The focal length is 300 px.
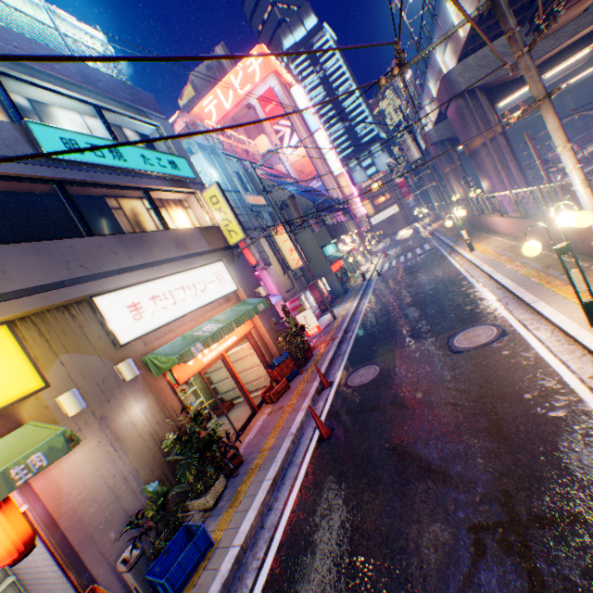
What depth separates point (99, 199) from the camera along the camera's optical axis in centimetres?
878

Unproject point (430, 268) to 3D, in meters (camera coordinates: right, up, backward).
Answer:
(7.92, 1.67, -17.55)

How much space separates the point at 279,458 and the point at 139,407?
11.2 feet

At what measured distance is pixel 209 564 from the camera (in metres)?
4.98

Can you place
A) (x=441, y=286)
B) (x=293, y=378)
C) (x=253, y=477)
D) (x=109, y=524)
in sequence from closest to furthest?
1. (x=109, y=524)
2. (x=253, y=477)
3. (x=293, y=378)
4. (x=441, y=286)

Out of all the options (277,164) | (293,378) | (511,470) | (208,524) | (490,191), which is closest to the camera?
(511,470)

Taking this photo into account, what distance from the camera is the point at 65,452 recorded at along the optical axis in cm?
455

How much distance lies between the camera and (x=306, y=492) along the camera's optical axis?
18.7 ft

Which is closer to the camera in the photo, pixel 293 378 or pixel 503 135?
pixel 293 378

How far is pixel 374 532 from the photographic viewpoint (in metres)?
4.25

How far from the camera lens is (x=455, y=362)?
714 cm

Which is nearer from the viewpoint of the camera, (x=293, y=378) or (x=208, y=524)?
(x=208, y=524)

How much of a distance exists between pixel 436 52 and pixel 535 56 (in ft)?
17.9

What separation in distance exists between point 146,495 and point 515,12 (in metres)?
24.5

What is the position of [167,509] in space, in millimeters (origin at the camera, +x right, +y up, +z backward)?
(-2777, -4569, -6371)

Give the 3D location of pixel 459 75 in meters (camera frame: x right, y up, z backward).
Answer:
(9.27, 12.60, -16.91)

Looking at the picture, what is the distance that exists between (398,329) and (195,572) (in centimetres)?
890

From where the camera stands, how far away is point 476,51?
56.1 ft

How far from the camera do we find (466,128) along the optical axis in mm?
18000

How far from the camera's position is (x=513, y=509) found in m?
3.61

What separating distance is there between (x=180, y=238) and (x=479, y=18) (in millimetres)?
17203

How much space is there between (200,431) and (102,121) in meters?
10.7

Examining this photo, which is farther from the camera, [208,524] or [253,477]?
[253,477]
